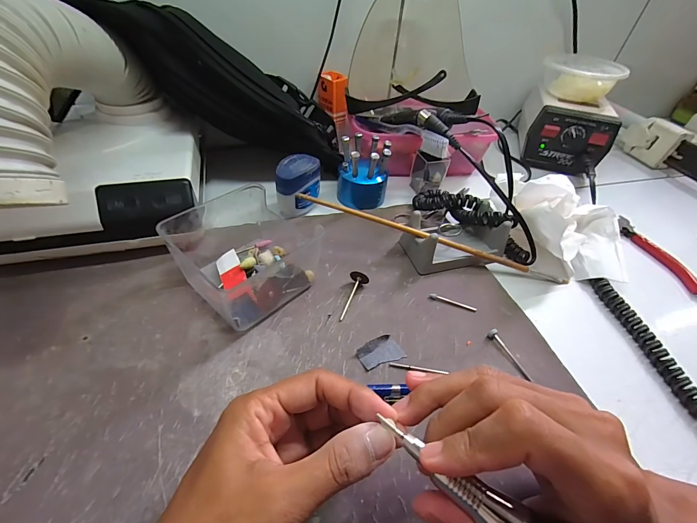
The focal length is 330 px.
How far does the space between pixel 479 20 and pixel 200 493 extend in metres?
0.645

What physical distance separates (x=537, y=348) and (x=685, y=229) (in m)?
0.415

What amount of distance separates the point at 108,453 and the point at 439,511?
7.56 inches

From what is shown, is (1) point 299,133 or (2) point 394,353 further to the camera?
(1) point 299,133

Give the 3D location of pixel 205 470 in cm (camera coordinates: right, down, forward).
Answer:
(-6.2, 9.1, 14.6)

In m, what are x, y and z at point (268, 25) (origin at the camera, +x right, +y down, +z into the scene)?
(-0.107, -0.316, 0.448)

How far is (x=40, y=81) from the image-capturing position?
0.672 feet

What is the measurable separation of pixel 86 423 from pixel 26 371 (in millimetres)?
66

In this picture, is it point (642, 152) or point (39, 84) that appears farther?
point (642, 152)

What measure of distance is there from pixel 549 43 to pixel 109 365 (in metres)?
0.680

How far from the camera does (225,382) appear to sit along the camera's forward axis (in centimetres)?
23.7

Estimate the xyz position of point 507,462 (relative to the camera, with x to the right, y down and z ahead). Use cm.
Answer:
(5.8, 7.4, 12.3)

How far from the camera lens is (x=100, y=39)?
0.869 ft

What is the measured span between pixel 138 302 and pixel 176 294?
0.030 metres

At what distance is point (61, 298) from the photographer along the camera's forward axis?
0.909 feet

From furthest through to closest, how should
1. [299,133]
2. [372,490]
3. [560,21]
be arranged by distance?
[560,21] → [299,133] → [372,490]

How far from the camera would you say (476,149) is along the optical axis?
1.457ft

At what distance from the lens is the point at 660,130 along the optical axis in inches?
19.89

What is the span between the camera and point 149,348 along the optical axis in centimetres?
24.9

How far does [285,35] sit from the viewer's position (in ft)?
1.480

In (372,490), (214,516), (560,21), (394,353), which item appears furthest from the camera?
(560,21)

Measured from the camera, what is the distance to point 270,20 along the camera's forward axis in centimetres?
44.5

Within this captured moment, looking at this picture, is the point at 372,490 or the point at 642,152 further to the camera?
the point at 642,152
